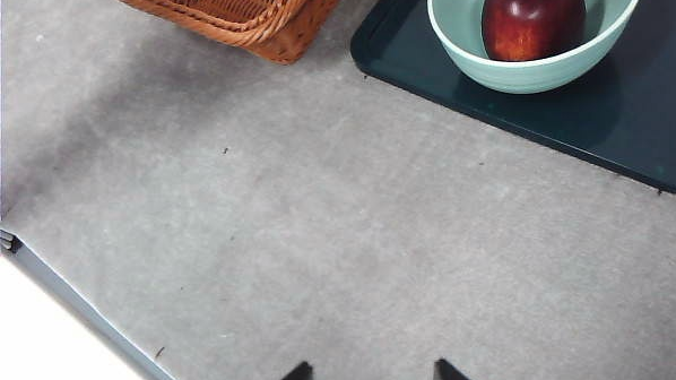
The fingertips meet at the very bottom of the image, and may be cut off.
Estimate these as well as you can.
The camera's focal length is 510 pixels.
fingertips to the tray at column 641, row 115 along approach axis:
8.3 in.
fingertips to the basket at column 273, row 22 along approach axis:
10.8 in.
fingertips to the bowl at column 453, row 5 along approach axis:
10.3 in.
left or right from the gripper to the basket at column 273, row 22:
Left.
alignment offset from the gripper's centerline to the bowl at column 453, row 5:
2.1 in right and 4.1 in up.
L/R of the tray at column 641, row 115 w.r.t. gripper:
Right.
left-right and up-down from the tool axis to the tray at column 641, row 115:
6.3 in right and 1.5 in up.
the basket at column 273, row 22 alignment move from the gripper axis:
2.6 in left and 3.7 in up.
